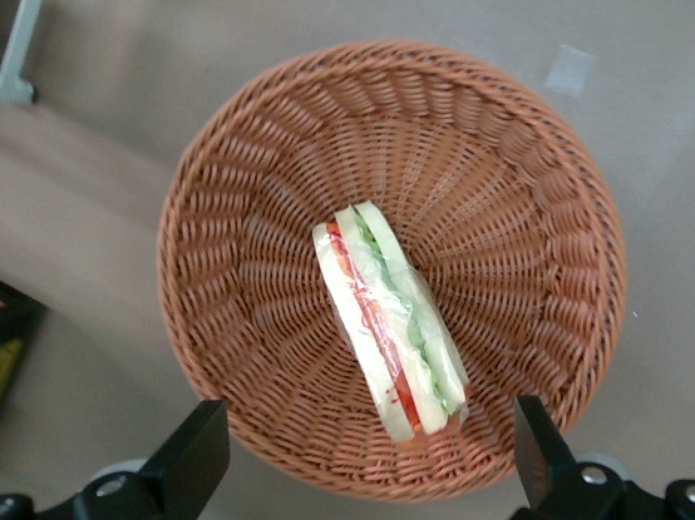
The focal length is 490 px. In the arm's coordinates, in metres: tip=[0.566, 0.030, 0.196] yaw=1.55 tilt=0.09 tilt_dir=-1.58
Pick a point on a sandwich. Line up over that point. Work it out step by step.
Sandwich: pixel (390, 322)
Spot straight below the gripper: (400, 281)
Gap right in the picture ≈ -0.004 m
Gap up in the picture ≈ -0.018 m
Picture right, in the arm's axes = (cos(yaw), sin(yaw)) = (cos(1.55), sin(1.55)) = (0.021, 1.000)
Picture up, in the arm's axes = (-sin(yaw), cos(yaw)) = (-1.000, 0.021)
Move = gap right × picture right + gap up × picture up = -0.004 × (0.021, 1.000) + (-0.018) × (-1.000, 0.021) = (0.018, -0.004) m
Goal = tip + move = (0.566, 0.030) + (0.018, -0.004) = (0.584, 0.026) m
Distance to move = √(0.018² + (-0.004)²) = 0.018 m
Lined up to begin with (within 0.02 m)? 0.018 < 0.02, so yes
